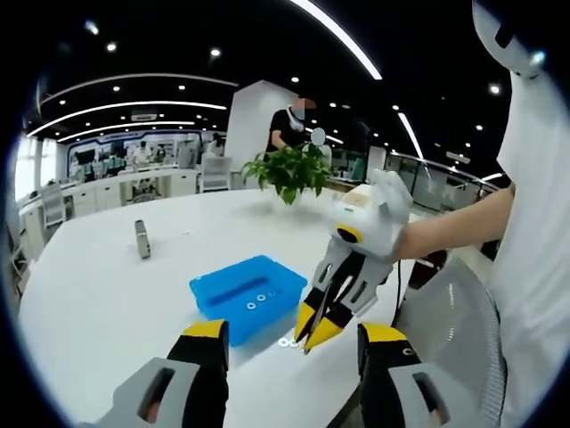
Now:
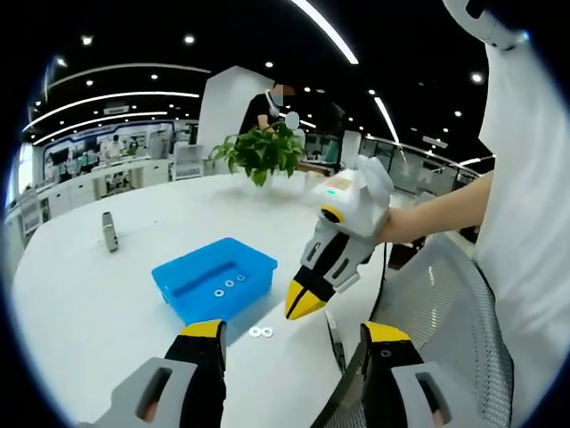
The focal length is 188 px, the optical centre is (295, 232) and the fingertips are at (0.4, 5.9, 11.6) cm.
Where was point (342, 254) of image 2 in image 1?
[359, 276]
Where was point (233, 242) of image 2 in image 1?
[266, 260]
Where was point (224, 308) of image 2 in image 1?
[255, 321]
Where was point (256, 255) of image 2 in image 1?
[287, 273]
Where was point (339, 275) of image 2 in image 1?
[358, 300]
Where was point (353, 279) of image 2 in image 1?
[371, 302]
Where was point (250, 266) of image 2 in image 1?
[281, 282]
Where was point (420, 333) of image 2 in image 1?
[432, 350]
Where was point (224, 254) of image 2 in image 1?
[257, 270]
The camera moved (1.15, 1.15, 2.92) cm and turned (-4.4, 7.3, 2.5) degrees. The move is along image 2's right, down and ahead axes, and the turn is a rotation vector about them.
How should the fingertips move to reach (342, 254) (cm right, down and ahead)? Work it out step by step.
Same point in image 1: (359, 276)
Lens distortion: small
Without the rotation = (359, 276) rotated by (4.4, -7.3, -2.5) degrees = (334, 258)
Disparity in x = 334 - 342 = -8 px, too small to triangulate
Depth by eye: about 20.9 cm
Right of the camera = (x - centre x) * depth / focal length = (342 - 295) * 20.9 / 188 = 5.2 cm
Down from the camera = (y - centre y) * depth / focal length = (254 - 232) * 20.9 / 188 = 2.4 cm
Offset = (right, down, depth) - fingertips = (5.2, 2.4, 20.9) - (0.4, 5.9, 11.6) = (4.8, -3.5, 9.3) cm
Is that point where the fingertips would close? no
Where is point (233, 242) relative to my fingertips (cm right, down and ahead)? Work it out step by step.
Same point in image 1: (266, 260)
Lens distortion: small
Without the rotation = (266, 260) rotated by (4.4, -7.3, -2.5) degrees = (242, 248)
Disparity in x = 242 - 233 = 9 px, too small to triangulate
Depth by eye: about 33.1 cm
Right of the camera: about -11.4 cm
Down from the camera: about 1.9 cm
Offset = (right, down, depth) - fingertips = (-11.4, 1.9, 33.1) - (0.4, 5.9, 11.6) = (-11.8, -4.0, 21.5) cm
Is that point where the fingertips would close? no
